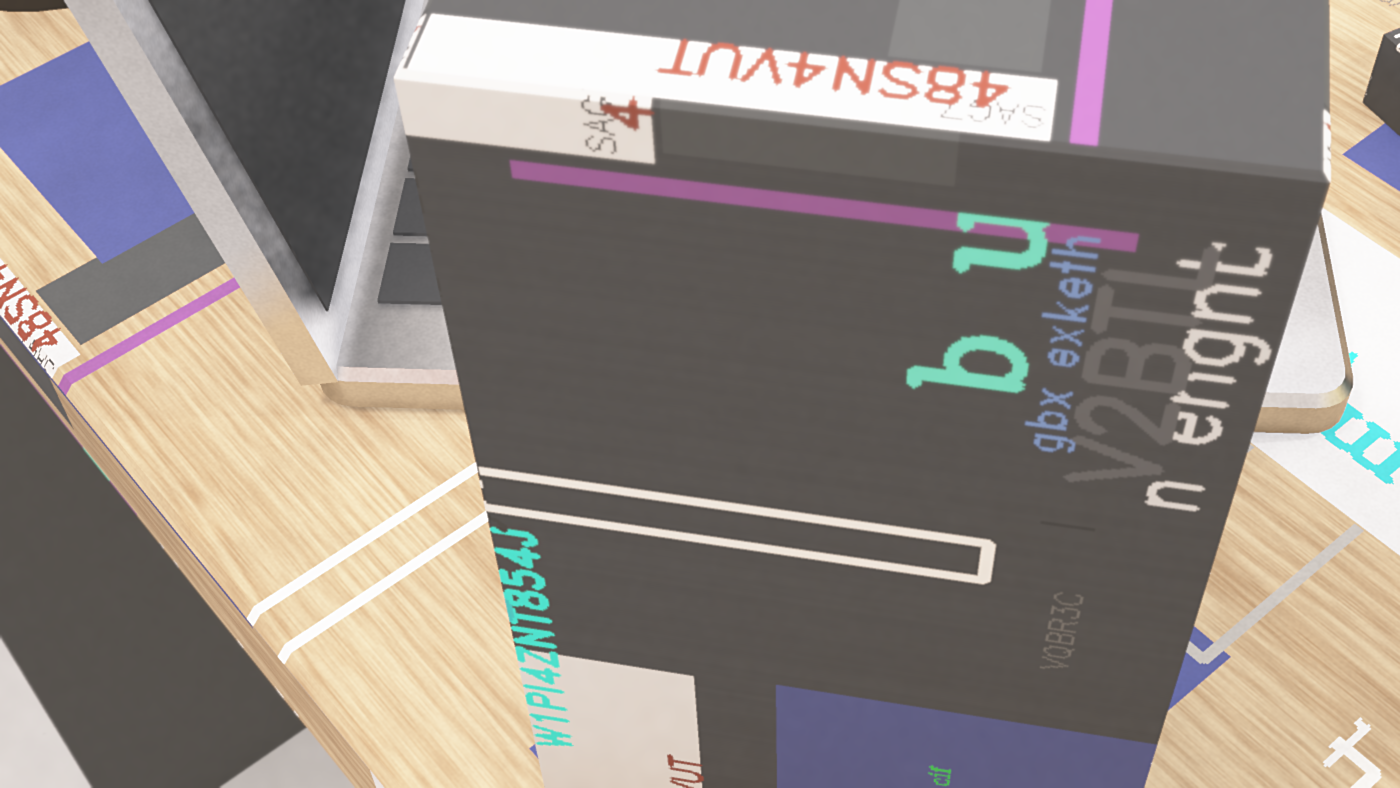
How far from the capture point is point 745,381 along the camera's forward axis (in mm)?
232

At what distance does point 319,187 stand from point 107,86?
10.3 cm

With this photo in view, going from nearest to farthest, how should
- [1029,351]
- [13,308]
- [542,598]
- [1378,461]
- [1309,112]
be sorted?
[1309,112], [1029,351], [542,598], [1378,461], [13,308]

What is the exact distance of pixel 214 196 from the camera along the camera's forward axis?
0.339 metres

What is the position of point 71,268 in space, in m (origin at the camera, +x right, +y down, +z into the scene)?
(-0.136, -0.027, 0.414)

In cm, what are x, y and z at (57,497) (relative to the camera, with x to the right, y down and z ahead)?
(-36.8, 5.9, 109.6)

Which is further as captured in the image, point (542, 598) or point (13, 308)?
point (13, 308)

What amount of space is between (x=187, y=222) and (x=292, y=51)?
6.8cm

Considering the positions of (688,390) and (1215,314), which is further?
(688,390)

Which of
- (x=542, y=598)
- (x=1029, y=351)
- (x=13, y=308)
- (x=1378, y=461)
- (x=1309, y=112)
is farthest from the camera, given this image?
(x=13, y=308)

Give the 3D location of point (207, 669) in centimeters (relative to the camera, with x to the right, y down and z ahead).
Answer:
(-33.2, 18.6, 128.9)

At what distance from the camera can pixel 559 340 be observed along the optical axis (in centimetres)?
23.3

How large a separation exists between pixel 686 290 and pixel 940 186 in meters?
0.035

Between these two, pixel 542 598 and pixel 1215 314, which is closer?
pixel 1215 314

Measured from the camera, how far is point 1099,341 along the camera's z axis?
214mm

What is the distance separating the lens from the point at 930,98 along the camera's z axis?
0.198 metres

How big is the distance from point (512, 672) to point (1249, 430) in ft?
0.543

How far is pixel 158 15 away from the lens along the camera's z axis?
31.9cm

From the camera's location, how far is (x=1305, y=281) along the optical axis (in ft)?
1.255

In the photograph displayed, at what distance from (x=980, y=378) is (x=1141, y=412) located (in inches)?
0.75

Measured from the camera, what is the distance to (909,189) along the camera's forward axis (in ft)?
0.662

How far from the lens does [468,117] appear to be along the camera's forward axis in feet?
0.678
